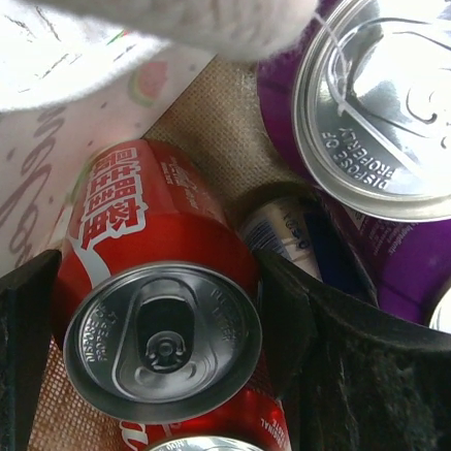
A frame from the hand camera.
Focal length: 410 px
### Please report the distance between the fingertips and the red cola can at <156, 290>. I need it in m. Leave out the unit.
0.043

